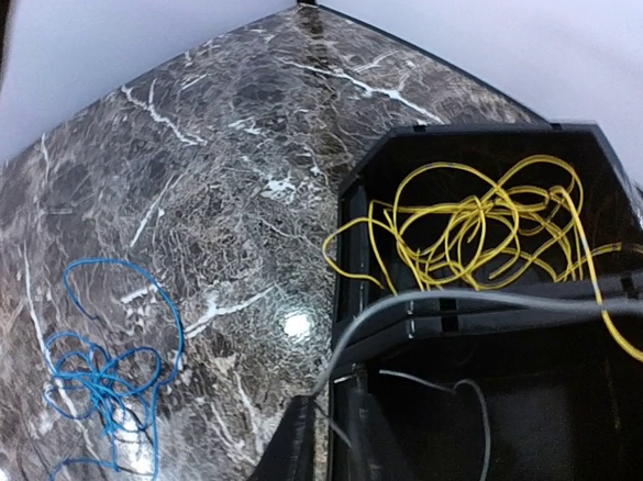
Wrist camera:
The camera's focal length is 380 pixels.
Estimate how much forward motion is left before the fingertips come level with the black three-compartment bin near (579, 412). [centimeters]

3.9 centimeters ahead.

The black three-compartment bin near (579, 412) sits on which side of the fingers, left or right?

For the black three-compartment bin near (579, 412), it's right.

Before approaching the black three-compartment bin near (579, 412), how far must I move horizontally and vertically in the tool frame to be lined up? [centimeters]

Shift 14.3 centimeters to the right and 8.5 centimeters down.

